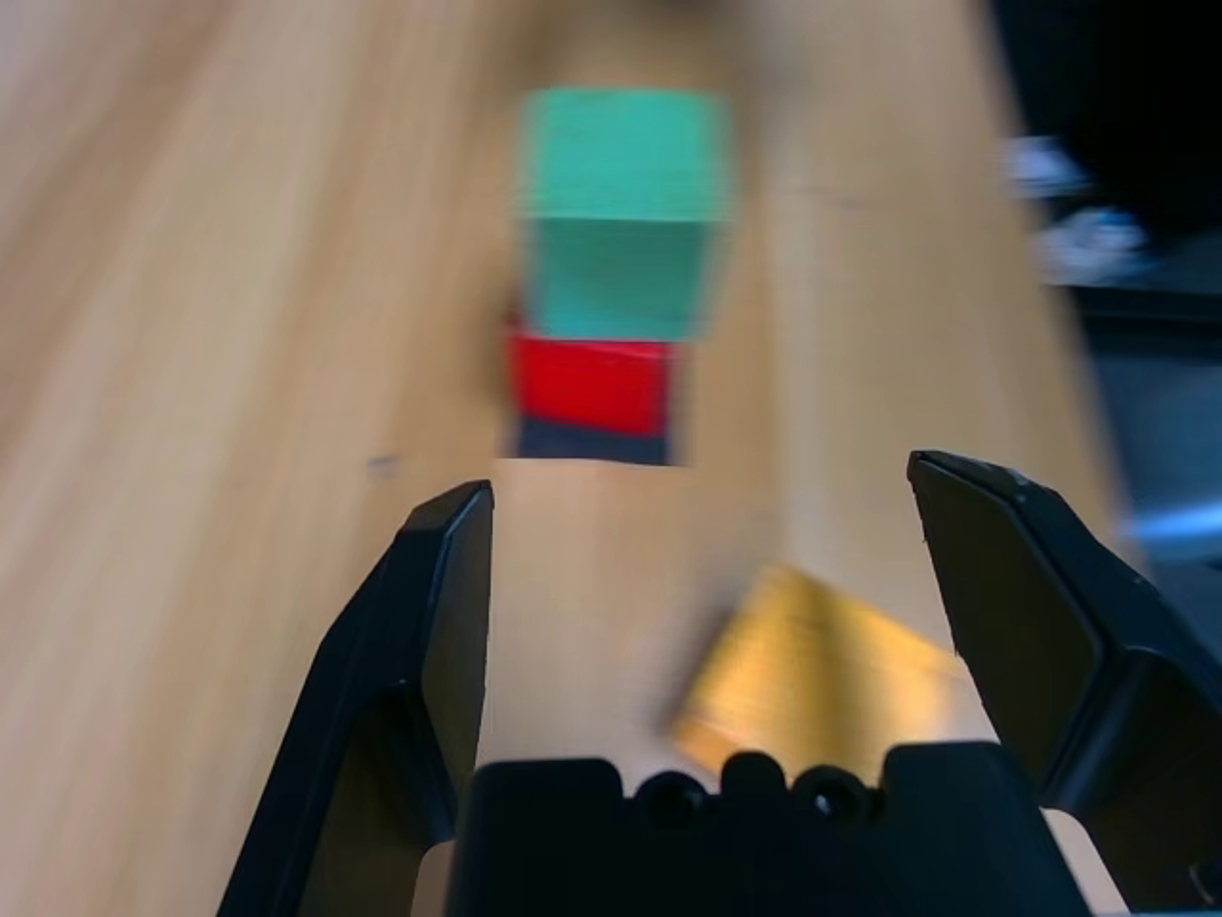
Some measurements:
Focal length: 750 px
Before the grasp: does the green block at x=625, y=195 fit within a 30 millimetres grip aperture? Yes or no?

no

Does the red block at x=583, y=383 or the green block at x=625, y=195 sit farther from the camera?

Ranking the red block at x=583, y=383 and the green block at x=625, y=195 by depth, the farther comes out as the red block.

